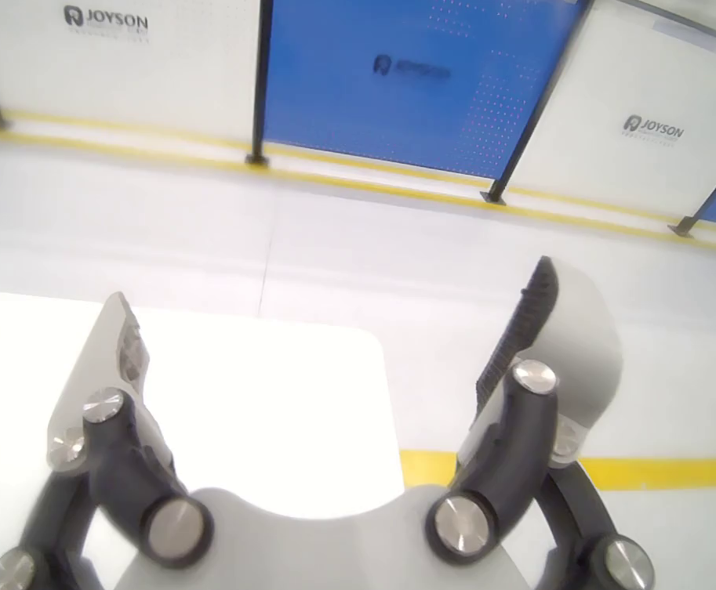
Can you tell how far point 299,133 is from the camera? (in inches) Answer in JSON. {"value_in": 79}
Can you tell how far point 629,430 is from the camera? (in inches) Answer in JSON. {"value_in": 50}
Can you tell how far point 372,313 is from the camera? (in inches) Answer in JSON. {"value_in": 55}
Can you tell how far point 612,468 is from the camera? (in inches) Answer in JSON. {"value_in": 44}
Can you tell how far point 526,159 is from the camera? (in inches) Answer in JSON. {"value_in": 89}
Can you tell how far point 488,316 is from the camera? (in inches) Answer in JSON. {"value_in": 60}
